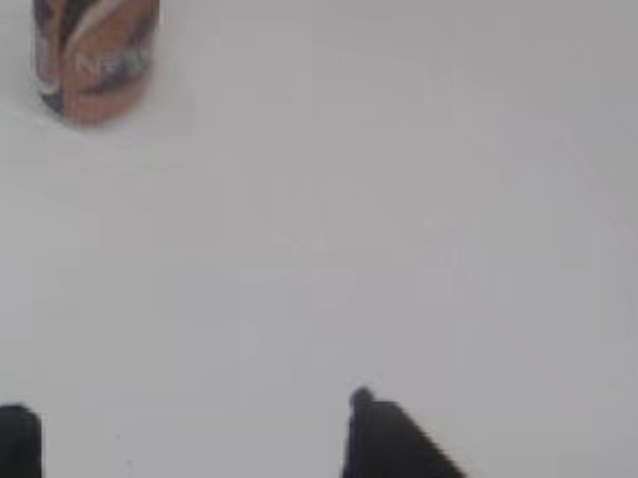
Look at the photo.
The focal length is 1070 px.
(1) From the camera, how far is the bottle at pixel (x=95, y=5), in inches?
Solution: Approximately 17.2 in.
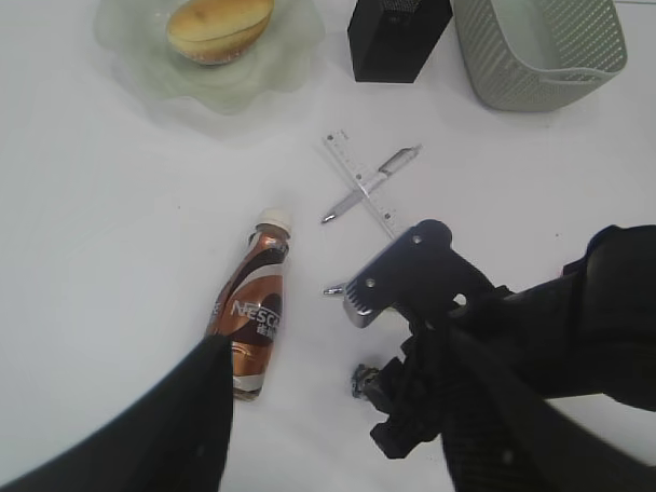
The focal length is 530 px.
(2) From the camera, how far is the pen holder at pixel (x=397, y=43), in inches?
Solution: Approximately 21.3 in.
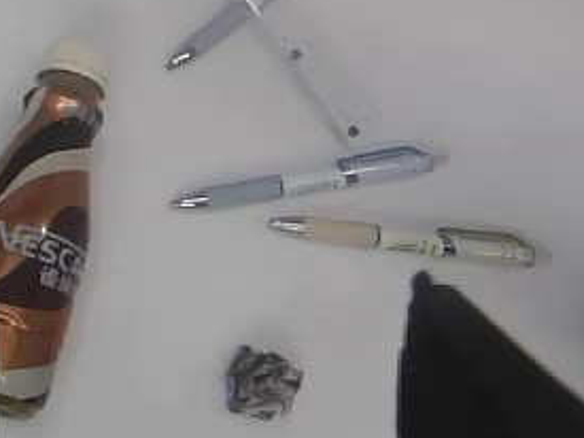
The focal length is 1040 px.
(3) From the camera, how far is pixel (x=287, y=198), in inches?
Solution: Approximately 20.7 in.
